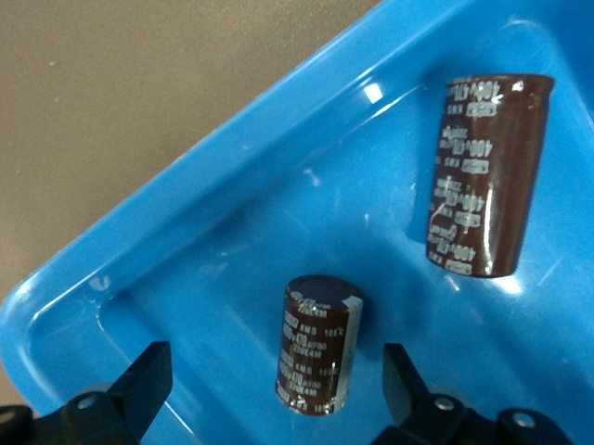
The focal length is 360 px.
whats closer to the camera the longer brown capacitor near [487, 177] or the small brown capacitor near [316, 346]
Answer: The longer brown capacitor
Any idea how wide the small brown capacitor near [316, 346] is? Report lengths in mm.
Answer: 27 mm
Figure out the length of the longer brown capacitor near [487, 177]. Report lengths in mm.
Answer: 61 mm
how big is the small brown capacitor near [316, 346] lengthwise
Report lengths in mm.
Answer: 54 mm
